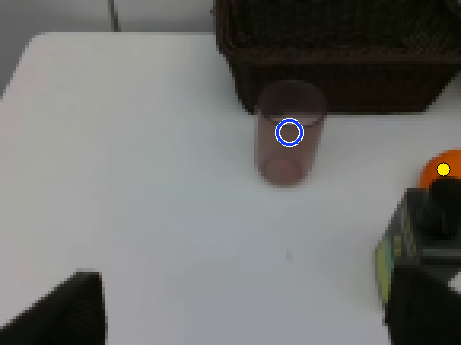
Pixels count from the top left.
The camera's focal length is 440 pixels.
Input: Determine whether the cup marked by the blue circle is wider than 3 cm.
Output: Yes.
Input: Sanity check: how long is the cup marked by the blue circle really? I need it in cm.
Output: 11.0 cm.
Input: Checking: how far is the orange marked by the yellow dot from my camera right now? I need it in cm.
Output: 43.1 cm.
